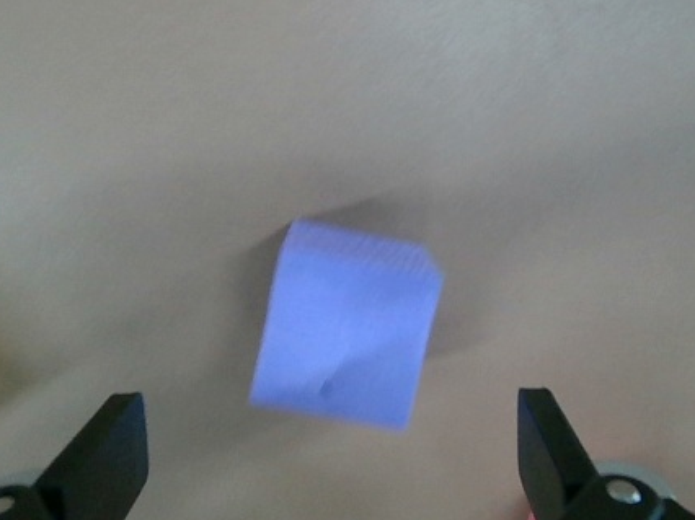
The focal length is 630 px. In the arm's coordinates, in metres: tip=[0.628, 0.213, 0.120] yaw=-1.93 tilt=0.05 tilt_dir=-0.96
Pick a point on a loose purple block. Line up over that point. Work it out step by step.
Loose purple block: at (346, 326)
Spot straight below the gripper: (337, 324)
Error right in the picture ≈ 0.004 m
Error up in the picture ≈ -0.002 m
Picture right, in the arm's axes = (cos(yaw), sin(yaw)) = (cos(-1.93), sin(-1.93)) = (-0.352, -0.936)
Picture up, in the arm's axes = (-sin(yaw), cos(yaw)) = (0.936, -0.352)
Move = error right × picture right + error up × picture up = 0.004 × (-0.352, -0.936) + (-0.002) × (0.936, -0.352) = (-0.003, -0.003) m
Goal = tip + move = (0.628, 0.213) + (-0.003, -0.003) = (0.625, 0.210) m
Distance to move = √((-0.003)² + (-0.003)²) = 0.004 m
Lined up to begin with (within 0.02 m)? 0.004 < 0.02, so yes
